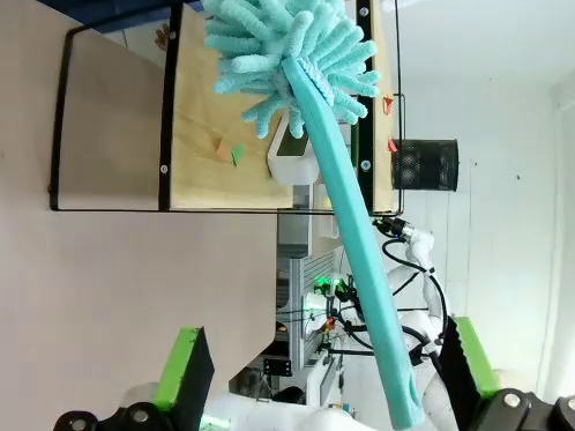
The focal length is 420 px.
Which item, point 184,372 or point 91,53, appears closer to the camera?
point 184,372

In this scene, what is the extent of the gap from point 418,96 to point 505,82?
827 millimetres

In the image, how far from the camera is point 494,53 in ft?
8.976

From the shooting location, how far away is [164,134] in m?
0.363

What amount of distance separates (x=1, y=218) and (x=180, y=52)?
236mm

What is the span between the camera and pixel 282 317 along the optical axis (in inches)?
83.37

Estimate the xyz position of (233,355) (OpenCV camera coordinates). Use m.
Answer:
(-0.121, 0.312, 0.896)

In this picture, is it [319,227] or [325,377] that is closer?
[319,227]

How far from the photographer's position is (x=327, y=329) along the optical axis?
247.9 centimetres

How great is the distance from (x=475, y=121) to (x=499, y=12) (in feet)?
4.704

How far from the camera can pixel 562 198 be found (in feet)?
10.105

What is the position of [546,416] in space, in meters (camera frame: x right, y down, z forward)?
(0.064, 0.050, 0.082)

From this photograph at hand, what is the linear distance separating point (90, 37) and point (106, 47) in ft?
0.107

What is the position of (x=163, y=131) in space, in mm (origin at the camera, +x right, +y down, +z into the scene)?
(-113, -77, 364)

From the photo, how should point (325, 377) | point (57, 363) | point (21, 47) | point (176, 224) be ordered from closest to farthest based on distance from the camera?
point (21, 47), point (57, 363), point (176, 224), point (325, 377)

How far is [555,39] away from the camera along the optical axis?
219.0 centimetres

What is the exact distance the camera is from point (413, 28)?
2657 mm

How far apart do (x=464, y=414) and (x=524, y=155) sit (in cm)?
382.0

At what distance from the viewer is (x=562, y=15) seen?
6.115 feet

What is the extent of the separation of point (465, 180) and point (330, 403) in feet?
7.289

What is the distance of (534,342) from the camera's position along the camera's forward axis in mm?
3238

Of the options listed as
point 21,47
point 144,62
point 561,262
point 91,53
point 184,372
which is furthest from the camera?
point 561,262

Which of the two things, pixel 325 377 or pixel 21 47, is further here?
pixel 325 377
